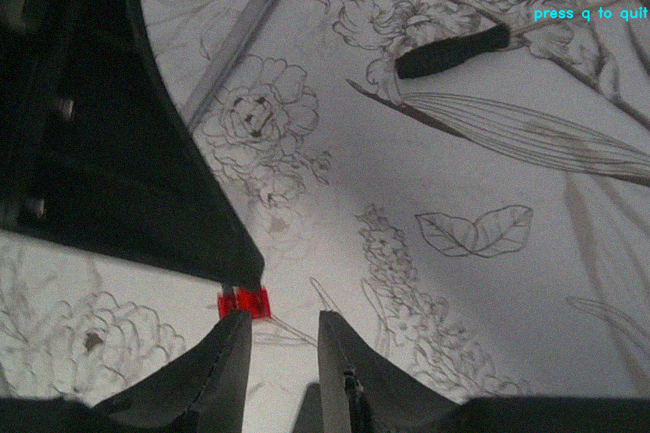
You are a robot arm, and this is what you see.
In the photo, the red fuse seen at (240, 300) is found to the left of the gripper.
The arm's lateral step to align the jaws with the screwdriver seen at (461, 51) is 11.9 cm right.
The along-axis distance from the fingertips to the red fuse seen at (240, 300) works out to 1.8 cm.
